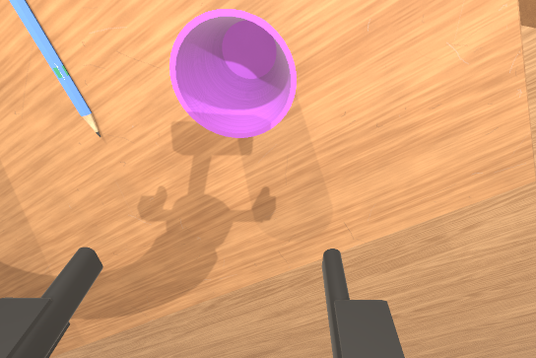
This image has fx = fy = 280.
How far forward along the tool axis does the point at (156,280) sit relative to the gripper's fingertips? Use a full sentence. In the gripper's forward direction, the gap from the tips to the point at (156,280) measures 6.3 in.
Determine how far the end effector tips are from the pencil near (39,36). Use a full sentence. Measured from the fingertips, the pencil near (39,36) is 8.5 in away.
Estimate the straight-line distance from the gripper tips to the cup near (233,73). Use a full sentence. Distance from the claw tips to the cup near (233,73) is estimated at 6.0 in.
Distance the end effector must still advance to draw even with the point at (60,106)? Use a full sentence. Looking down the gripper's axis, the fingertips are behind the point at (60,106) by 6.1 in.
